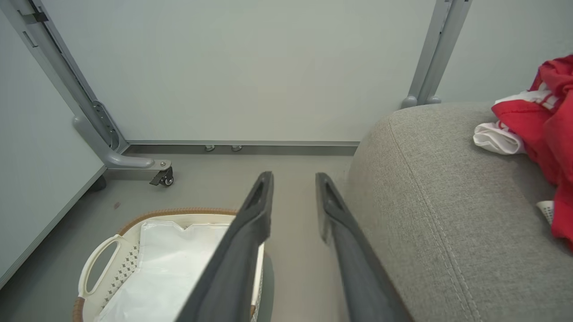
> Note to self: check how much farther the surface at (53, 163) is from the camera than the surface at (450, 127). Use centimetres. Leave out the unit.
23.4
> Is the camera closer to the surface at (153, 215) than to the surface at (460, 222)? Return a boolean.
false
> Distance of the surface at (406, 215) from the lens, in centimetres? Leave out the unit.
24.3
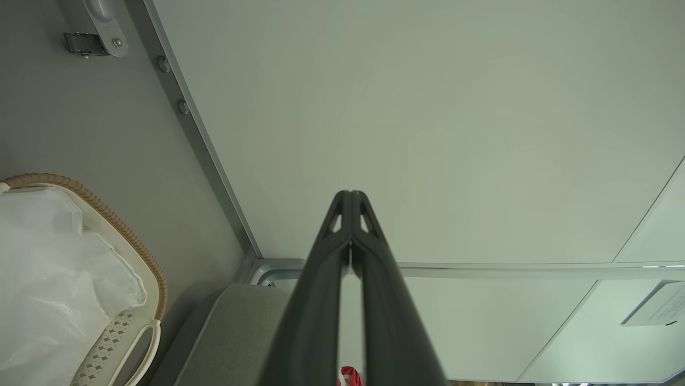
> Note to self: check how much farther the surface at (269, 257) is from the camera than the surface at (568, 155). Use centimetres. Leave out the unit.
36.1
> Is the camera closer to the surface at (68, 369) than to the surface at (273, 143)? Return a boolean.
true
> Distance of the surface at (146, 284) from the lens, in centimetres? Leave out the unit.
41.1
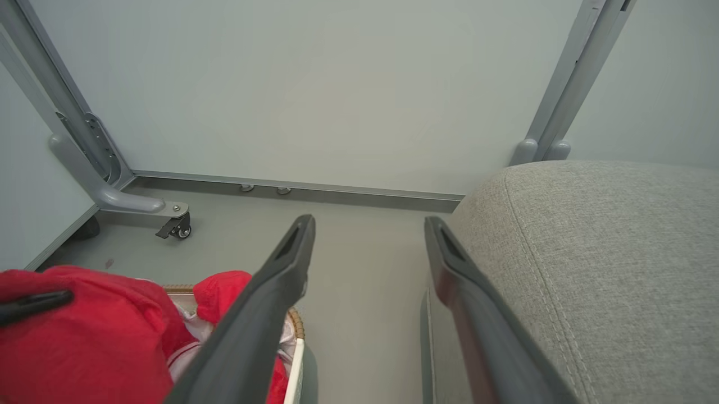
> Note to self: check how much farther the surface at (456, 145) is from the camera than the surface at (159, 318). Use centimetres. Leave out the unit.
32.8
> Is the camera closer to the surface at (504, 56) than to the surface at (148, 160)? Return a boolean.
true
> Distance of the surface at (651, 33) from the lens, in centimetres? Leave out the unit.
40.2
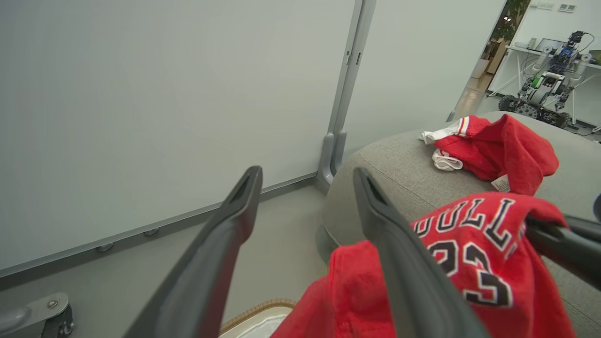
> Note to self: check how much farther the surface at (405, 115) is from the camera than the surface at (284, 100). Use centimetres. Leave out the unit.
43.6
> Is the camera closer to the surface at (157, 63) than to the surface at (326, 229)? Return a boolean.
true
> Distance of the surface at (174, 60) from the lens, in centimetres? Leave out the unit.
41.6
